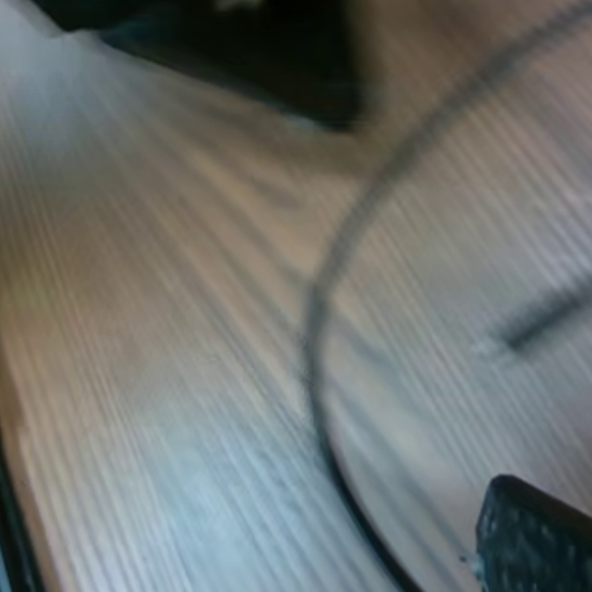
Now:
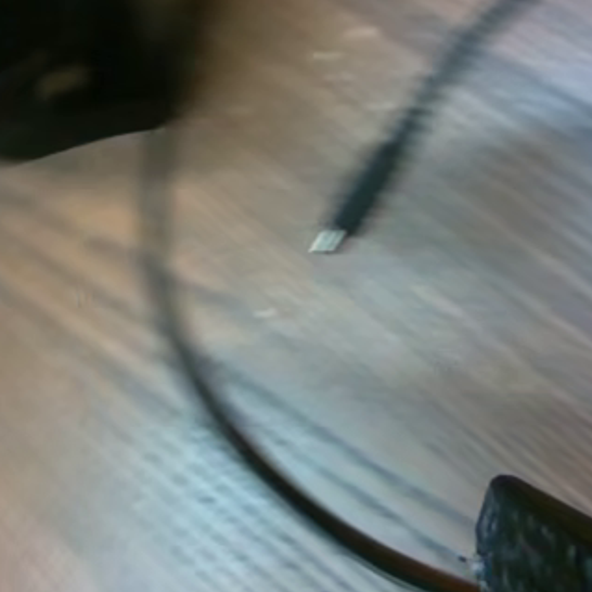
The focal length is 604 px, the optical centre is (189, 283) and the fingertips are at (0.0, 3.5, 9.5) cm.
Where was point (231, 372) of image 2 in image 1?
[356, 410]
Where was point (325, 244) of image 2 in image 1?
[484, 348]
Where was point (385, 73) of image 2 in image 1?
out of view
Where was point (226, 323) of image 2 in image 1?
[368, 372]
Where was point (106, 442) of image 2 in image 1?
[226, 429]
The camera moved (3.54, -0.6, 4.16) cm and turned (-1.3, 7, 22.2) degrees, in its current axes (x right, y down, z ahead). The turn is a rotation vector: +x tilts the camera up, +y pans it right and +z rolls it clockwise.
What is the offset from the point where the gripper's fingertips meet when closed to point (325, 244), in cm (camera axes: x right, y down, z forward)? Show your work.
Same point in image 1: (484, 348)
Lens distortion: small
Without the rotation = (484, 348) rotated by (1.3, -7, -22.2) degrees = (399, 235)
Shift in x = 399 - 325 = 74 px
Pixels from centre = 399 - 189 = 210 px
Depth = (focal length * move right - pixels from centre * move ahead) / shift = (604 * 3.54 - 210 * 4.16) / 74 = (2138.16 - 873.6) / 74 = 1264.56 / 74 = 17.1 cm
Right of the camera = (x - centre x) * depth / focal length = (325 - 189) * 17.1 / 604 = 3.9 cm
Down from the camera = (y - centre y) * depth / focal length = (244 - 283) * 17.1 / 604 = -1.1 cm
From the fingertips = (right, down, depth) - fingertips = (3.9, -1.1, 17.1) - (0.0, 3.5, 9.5) = (3.9, -4.6, 7.6) cm
Between the fingers? no
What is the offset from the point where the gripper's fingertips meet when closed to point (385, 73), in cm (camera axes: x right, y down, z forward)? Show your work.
Same point in image 1: out of view, so can't triangulate
Estimated depth: about 15.6 cm
Right of the camera = (x - centre x) * depth / focal length = (385 - 189) * 15.6 / 604 = 5.1 cm
Down from the camera = (y - centre y) * depth / focal length = (73 - 283) * 15.6 / 604 = -5.4 cm
From the fingertips = (right, down, depth) - fingertips = (5.1, -5.4, 15.6) - (0.0, 3.5, 9.5) = (5.1, -8.9, 6.1) cm
Between the fingers? no
